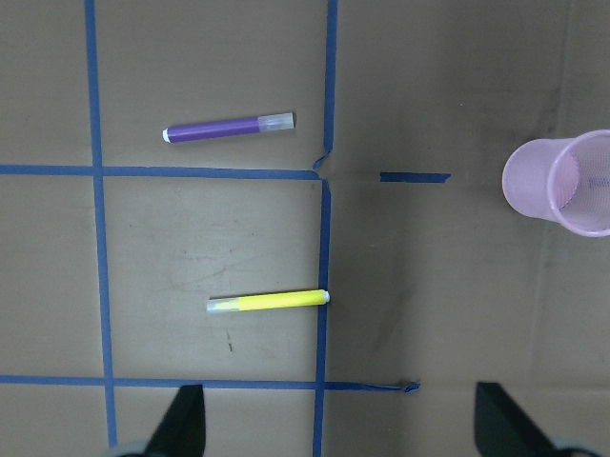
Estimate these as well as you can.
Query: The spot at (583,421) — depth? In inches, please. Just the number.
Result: 20.3
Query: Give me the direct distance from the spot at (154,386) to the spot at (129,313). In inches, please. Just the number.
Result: 3.5
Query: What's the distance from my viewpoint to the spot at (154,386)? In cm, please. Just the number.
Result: 50.2
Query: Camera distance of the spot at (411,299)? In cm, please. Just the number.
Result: 48.8
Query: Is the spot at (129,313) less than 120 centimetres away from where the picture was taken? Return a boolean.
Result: True
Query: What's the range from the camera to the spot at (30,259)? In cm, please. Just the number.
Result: 47.6
